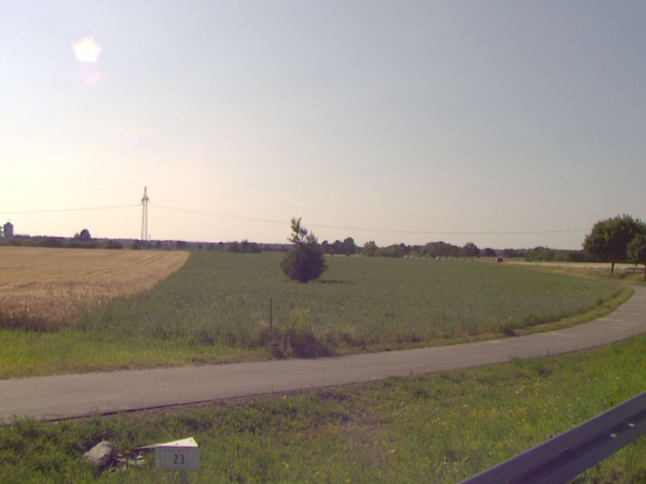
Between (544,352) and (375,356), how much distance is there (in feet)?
17.6

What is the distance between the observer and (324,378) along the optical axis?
41.9 feet

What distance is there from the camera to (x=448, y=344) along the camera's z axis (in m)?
22.3

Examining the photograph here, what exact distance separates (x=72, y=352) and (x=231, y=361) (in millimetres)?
3146

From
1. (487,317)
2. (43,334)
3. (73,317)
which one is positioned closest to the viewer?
(43,334)

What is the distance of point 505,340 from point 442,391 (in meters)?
12.3

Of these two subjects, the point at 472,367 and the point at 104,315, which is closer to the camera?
the point at 472,367

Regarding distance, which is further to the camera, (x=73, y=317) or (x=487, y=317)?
(x=487, y=317)

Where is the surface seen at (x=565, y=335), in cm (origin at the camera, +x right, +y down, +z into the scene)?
(850, 322, 2747)

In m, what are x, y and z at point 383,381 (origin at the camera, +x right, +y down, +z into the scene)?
(0.96, 2.21, 12.28)

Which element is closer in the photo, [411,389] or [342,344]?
[411,389]

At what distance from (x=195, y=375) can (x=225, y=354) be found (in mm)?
2909

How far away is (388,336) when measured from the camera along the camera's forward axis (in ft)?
70.6

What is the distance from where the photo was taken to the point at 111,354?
13.9m

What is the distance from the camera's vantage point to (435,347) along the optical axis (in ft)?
68.7

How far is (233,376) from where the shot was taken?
1234 centimetres

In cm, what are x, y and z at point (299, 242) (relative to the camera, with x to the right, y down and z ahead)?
(-260, 10, 7641)

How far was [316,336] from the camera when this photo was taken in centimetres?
1779

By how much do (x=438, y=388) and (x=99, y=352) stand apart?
6426mm

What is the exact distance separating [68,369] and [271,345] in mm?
5358

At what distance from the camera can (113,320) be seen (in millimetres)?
19769

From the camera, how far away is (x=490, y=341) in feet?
77.4

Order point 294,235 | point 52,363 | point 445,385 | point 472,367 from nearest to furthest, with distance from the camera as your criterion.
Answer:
point 52,363 → point 445,385 → point 472,367 → point 294,235
